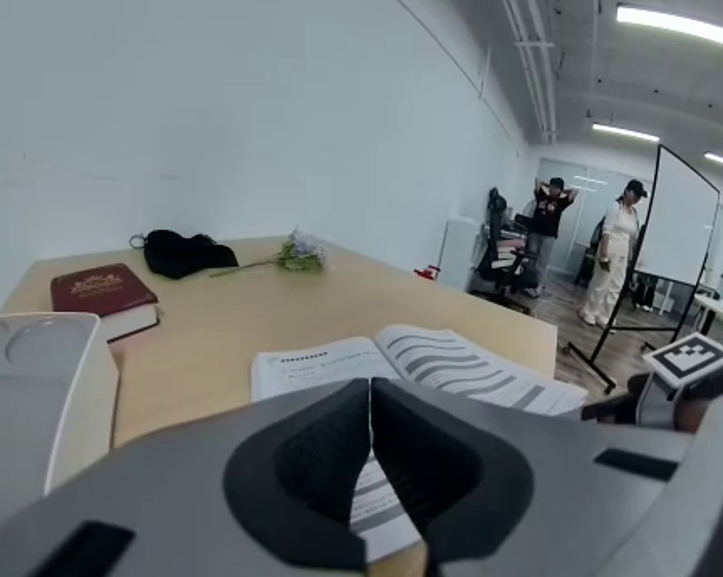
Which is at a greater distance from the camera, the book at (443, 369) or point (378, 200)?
Point (378, 200)
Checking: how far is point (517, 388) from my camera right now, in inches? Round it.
Roughly 13 inches
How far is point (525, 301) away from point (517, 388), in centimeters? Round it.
Roughly 313 centimeters
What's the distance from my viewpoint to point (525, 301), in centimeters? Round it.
Roughly 287 centimeters
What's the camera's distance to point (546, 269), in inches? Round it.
Roughly 112 inches
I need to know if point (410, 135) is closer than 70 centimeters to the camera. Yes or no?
No
